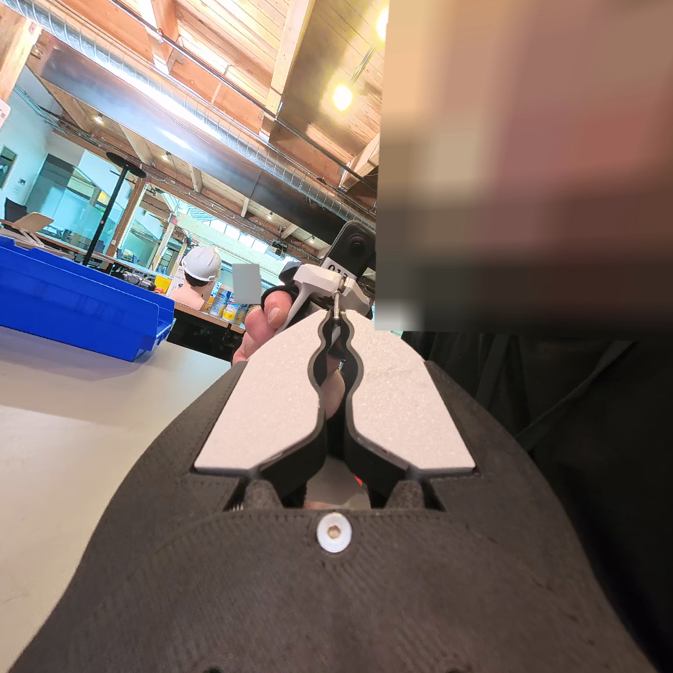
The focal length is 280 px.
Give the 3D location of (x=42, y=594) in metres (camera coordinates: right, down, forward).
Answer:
(-0.134, 0.117, 0.128)

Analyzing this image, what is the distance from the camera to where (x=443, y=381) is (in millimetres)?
86

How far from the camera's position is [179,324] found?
66.45 inches

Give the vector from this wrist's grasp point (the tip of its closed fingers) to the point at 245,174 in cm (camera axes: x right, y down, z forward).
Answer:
(-130.9, -231.7, 392.0)

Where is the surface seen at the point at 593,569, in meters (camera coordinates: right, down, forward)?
(0.174, 0.158, 0.191)

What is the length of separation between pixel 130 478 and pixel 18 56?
5217 millimetres

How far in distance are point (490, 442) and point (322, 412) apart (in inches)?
1.66

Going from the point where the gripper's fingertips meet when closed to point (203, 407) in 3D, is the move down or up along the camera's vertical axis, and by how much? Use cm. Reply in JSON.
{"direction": "down", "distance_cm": 3.0}

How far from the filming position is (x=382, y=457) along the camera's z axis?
65mm

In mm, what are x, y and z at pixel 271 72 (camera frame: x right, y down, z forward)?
(-725, -2941, 3149)

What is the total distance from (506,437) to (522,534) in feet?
0.073

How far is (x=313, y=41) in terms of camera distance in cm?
260.7

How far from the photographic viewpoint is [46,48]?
127.47 inches

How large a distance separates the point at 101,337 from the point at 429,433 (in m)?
0.521

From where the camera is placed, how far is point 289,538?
0.048 metres

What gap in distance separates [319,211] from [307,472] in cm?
485.3

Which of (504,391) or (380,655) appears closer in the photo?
(380,655)

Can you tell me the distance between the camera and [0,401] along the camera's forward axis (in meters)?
0.240

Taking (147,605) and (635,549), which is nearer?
(147,605)

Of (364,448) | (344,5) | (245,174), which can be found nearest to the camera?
(364,448)

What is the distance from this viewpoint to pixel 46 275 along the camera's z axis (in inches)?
15.17

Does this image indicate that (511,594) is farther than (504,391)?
No

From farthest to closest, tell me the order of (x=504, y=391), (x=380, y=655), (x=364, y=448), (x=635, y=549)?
(x=504, y=391), (x=635, y=549), (x=364, y=448), (x=380, y=655)

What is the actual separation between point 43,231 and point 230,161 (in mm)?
3654

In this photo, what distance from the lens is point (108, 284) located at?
22.85 inches

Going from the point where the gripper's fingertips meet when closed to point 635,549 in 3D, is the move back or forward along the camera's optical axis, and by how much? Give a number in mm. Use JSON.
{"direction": "forward", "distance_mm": 34}

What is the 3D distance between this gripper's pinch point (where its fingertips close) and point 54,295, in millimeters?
470
